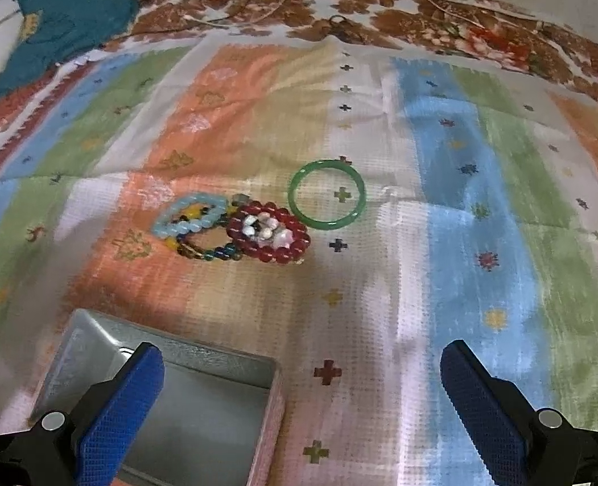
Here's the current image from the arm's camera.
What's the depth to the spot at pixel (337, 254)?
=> approximately 0.297 meters
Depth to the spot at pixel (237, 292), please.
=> approximately 0.279 meters
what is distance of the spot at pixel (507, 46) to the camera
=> approximately 0.610 meters
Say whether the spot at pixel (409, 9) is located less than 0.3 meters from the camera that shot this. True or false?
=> false
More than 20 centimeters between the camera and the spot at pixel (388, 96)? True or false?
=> true
